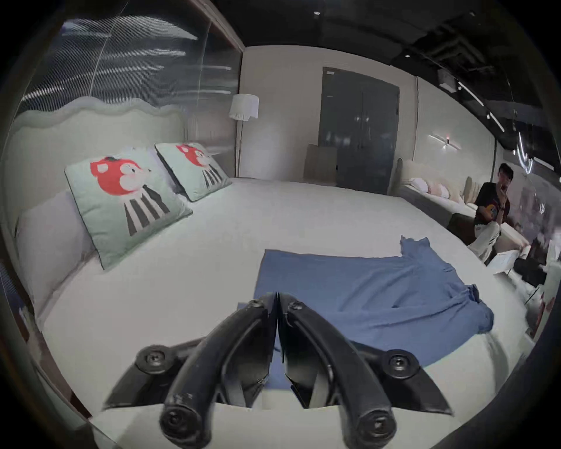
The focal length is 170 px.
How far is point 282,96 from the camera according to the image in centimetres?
216.6

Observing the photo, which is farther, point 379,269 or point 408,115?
point 408,115

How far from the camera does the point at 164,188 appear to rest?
1.691ft

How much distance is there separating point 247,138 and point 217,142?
2.702 feet

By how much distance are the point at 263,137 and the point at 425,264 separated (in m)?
2.713

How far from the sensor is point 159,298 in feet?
0.841

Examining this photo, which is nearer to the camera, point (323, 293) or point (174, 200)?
point (323, 293)

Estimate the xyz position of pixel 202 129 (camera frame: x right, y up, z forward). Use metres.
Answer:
(-0.830, 1.003, 1.443)

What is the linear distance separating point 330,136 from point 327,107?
497mm

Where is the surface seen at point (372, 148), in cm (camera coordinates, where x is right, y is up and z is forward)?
(157.5, 130.8, 239.1)

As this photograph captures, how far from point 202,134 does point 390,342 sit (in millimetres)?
2000

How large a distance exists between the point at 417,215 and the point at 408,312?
2.911 ft

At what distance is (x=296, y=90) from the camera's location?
2106 millimetres

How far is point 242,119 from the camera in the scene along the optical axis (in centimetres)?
181.7

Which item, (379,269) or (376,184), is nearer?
(379,269)

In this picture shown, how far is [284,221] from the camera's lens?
622 mm

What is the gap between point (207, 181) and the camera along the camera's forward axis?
0.843 m

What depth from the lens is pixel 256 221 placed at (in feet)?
1.989

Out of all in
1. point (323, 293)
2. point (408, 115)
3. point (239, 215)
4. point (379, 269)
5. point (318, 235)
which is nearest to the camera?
point (323, 293)

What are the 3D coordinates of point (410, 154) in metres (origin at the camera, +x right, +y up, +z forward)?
(2.421, 1.298, 2.300)

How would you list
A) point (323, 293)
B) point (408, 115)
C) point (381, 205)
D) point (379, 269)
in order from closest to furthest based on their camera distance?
point (323, 293), point (379, 269), point (381, 205), point (408, 115)

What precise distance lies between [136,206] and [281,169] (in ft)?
8.226

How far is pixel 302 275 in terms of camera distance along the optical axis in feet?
1.190
